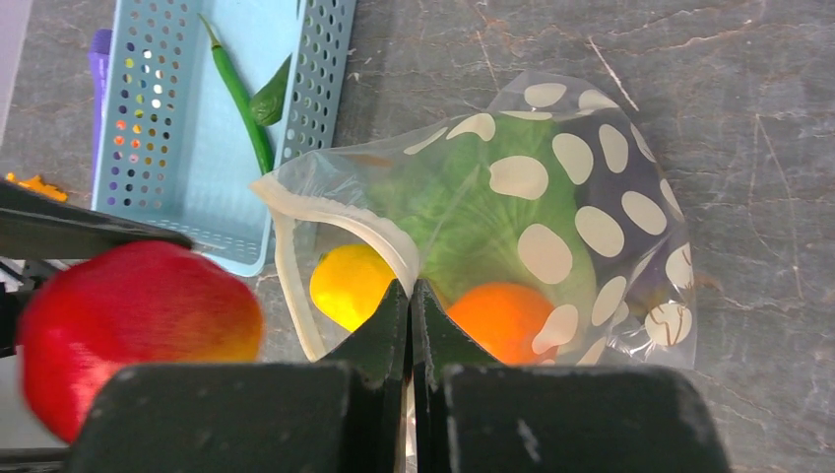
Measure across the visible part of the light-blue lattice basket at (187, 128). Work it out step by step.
Physical span ≈ 21.6 cm
Opposite edges: (104, 104), (331, 143)
Span in pixels = √((331 − 104)² + (143 − 104)²) = 230 px
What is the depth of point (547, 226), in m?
0.200
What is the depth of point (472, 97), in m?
0.359
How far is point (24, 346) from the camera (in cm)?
12.9
